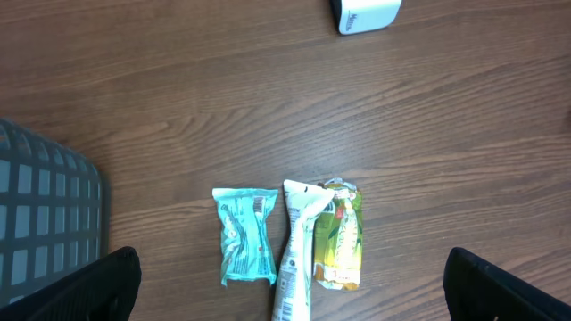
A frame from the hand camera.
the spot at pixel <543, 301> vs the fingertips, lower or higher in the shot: lower
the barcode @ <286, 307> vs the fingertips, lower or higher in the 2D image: lower
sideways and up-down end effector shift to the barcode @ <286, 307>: right: 0.0cm, down: 23.4cm
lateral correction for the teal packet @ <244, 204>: left
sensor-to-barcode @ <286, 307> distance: 34.3cm
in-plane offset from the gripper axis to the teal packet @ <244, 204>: left: 5.5cm, down: 14.6cm
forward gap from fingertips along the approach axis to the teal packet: 24.6cm
